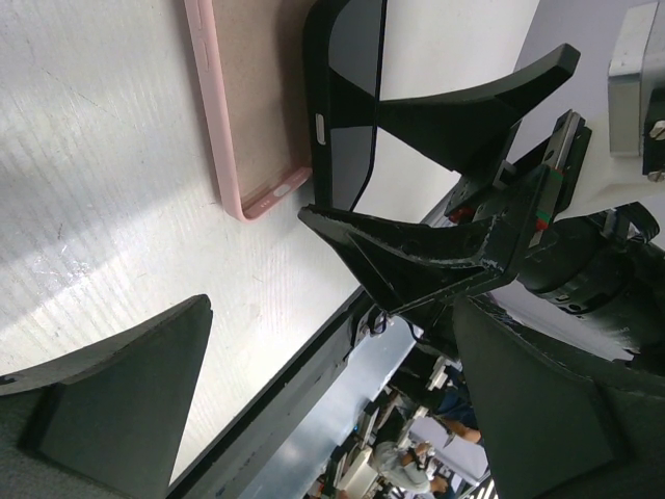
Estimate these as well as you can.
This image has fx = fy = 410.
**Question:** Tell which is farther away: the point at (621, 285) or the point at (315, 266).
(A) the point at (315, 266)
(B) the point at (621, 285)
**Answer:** A

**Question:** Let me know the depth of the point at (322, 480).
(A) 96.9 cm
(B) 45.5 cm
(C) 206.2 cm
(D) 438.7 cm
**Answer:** A

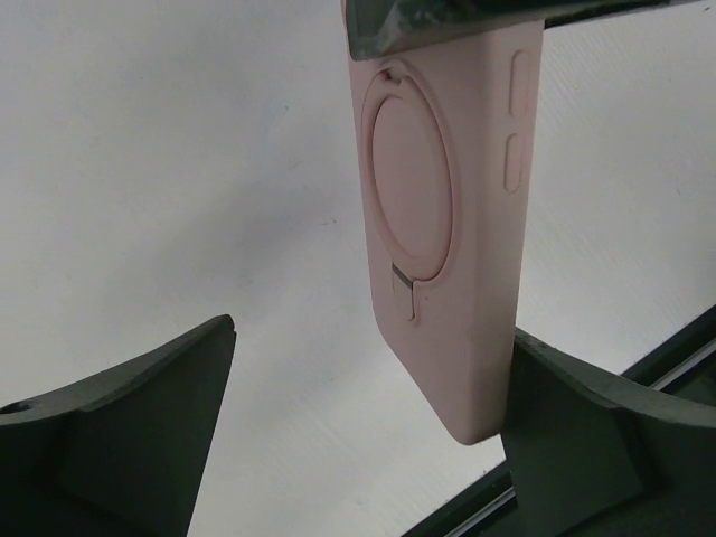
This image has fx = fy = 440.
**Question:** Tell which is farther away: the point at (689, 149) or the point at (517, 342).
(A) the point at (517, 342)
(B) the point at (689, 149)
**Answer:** B

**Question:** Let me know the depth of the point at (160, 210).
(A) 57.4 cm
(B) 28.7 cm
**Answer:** B

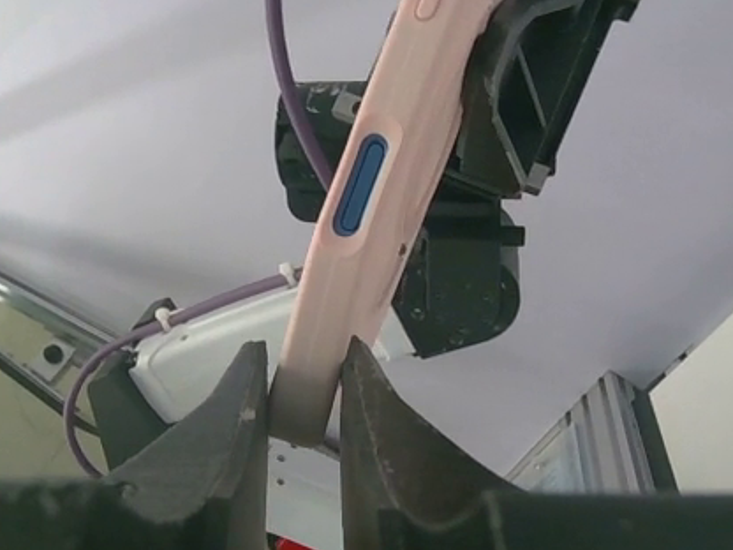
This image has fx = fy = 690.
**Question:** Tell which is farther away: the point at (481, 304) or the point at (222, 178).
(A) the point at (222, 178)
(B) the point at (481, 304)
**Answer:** A

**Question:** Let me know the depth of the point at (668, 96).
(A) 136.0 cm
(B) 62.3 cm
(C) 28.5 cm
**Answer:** B

